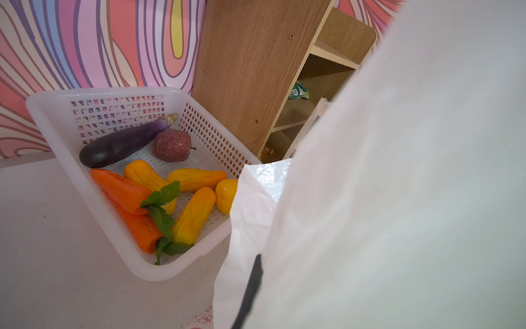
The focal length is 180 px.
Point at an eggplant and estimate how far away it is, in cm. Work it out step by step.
Position in the image: (112, 147)
Endpoints: (125, 129), (133, 152)
Span in the image = √((133 - 125)² + (152 - 129)²) = 24 px
Physical span ≈ 4.7 cm
Distance = focal length × physical span / span in the image = 180 × 4.7 / 24 = 35.2 cm
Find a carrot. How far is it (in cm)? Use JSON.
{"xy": [126, 192], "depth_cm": 27.8}
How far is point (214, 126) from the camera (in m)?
0.432
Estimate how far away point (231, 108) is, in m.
0.421
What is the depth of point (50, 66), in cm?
29.8
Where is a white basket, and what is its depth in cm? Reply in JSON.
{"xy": [75, 115], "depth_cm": 32.9}
